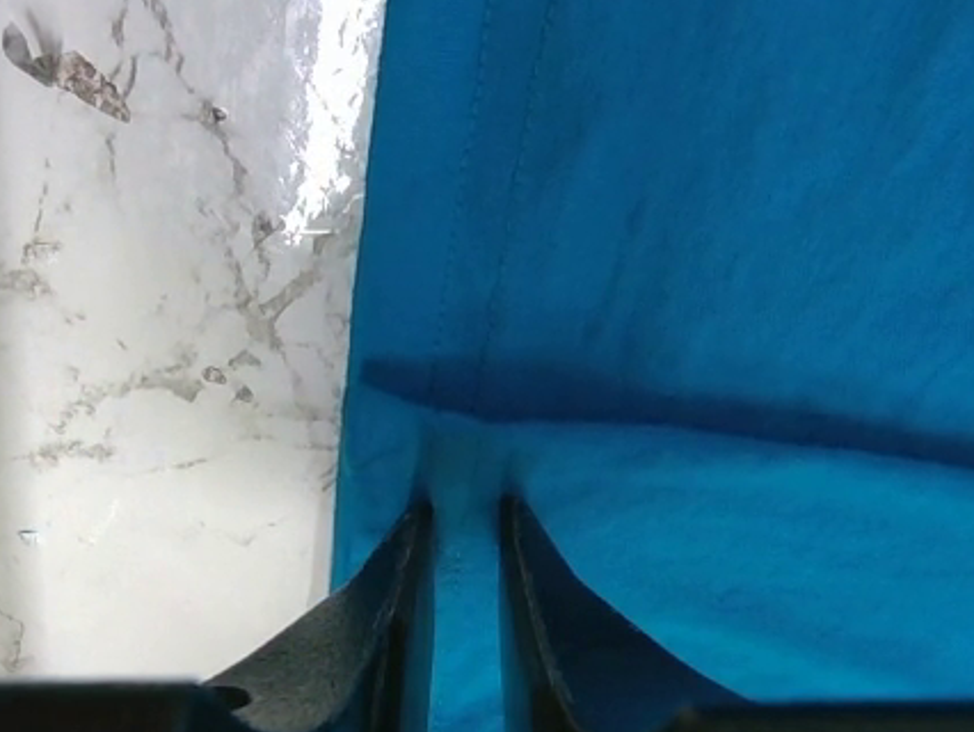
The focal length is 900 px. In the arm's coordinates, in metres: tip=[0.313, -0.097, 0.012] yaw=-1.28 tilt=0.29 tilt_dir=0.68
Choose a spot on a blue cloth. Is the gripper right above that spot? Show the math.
Blue cloth: pixel (776, 229)
Where the gripper would land: (463, 527)
Offset right in the picture: about 0.041 m
Offset up in the picture: about 0.053 m
Picture right, in the arm's axes = (cos(yaw), sin(yaw)) = (cos(-1.28), sin(-1.28)) = (0.287, -0.958)
Picture up, in the arm's axes = (-sin(yaw), cos(yaw)) = (0.958, 0.287)
Move = offset right * picture right + offset up * picture up = 0.041 * (0.287, -0.958) + 0.053 * (0.958, 0.287) = (0.063, -0.024) m
Target = tip + move = (0.313, -0.097) + (0.063, -0.024) = (0.376, -0.121) m
Distance to move = sqrt(0.063^2 + (-0.024)^2) = 0.067 m
Lined up (within 0.02 m)? 0.067 >= 0.02, so no
